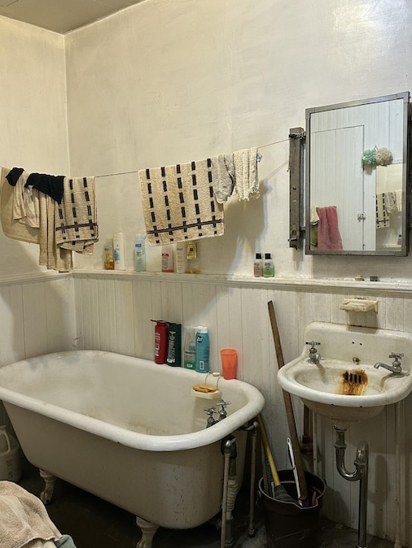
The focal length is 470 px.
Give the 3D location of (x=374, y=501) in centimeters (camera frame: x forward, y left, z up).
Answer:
(201, -71, -97)

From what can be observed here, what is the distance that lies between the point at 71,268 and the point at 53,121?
95cm

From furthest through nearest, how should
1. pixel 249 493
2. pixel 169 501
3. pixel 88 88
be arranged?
pixel 88 88
pixel 249 493
pixel 169 501

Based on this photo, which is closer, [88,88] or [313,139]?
[313,139]

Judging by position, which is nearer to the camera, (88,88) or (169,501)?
(169,501)

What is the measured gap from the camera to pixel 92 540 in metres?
2.07

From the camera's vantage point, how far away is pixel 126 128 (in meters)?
2.75

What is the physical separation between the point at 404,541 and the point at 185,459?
0.99 meters

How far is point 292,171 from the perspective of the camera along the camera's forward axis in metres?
2.09

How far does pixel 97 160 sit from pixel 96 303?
0.90 metres

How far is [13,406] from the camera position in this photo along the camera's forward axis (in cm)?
231

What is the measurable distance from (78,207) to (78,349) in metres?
1.10

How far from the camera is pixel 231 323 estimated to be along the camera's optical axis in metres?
2.37

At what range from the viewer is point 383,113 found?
1855 millimetres

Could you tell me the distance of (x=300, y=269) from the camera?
7.07 ft

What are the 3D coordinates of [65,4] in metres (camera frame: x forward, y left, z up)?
(2.60, 0.78, 1.49)

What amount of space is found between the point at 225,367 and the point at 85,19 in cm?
220

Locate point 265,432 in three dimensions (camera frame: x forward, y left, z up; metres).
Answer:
(2.19, -0.27, -0.74)

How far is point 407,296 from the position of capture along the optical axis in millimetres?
1879

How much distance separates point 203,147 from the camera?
2.43 metres

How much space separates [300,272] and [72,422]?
1175mm

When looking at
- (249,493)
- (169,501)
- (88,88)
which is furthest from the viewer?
(88,88)

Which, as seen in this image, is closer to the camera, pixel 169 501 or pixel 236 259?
pixel 169 501
